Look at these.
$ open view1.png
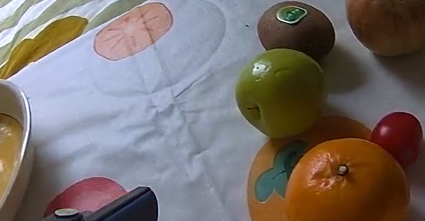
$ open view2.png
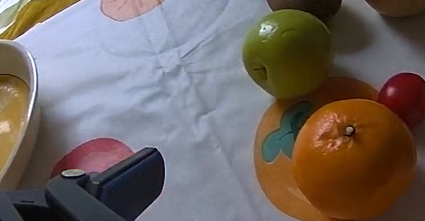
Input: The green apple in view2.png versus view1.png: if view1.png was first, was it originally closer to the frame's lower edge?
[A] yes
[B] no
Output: A
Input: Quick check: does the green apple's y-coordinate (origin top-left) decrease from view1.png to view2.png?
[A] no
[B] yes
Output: B
